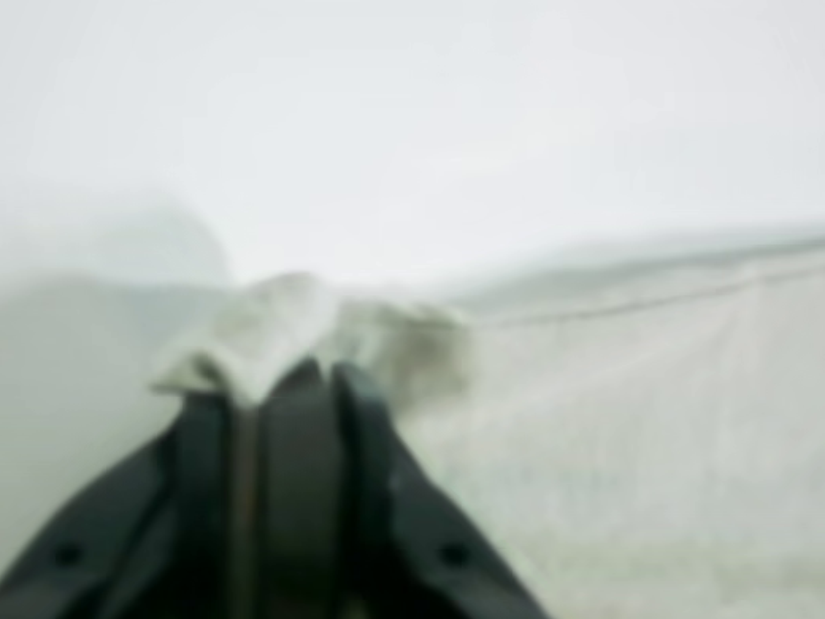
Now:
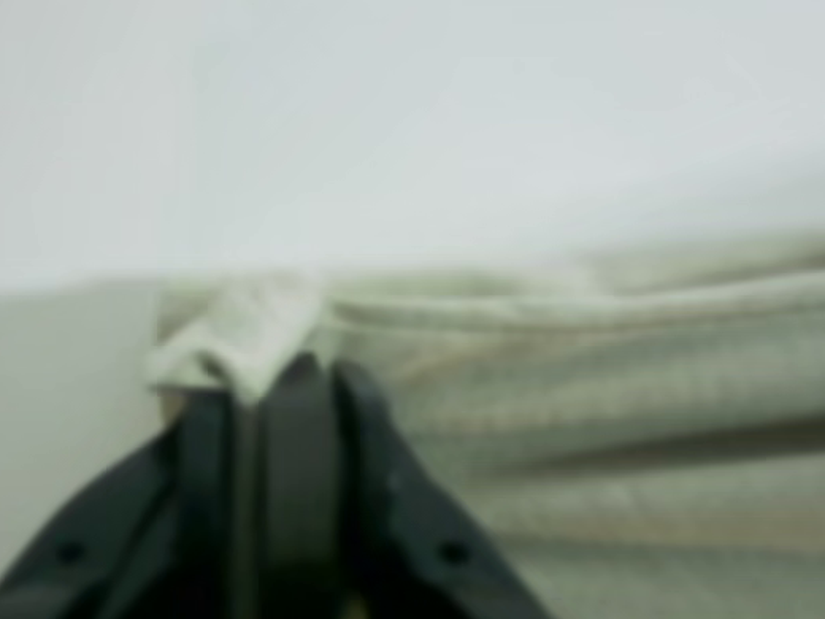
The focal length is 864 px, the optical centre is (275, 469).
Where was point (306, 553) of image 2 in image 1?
moved
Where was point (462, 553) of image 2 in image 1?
on the gripper
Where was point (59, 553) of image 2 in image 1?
on the gripper
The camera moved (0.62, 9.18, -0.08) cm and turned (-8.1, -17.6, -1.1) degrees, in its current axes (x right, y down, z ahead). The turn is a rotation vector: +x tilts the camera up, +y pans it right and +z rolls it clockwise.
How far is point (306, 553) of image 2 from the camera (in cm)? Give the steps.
Match in image 1: it moved, so can't triangulate
Depth by eye ~ 9.3 cm
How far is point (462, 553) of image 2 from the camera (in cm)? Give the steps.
Match in image 1: it moves with the camera, so can't triangulate
Depth by eye ~ 8.8 cm
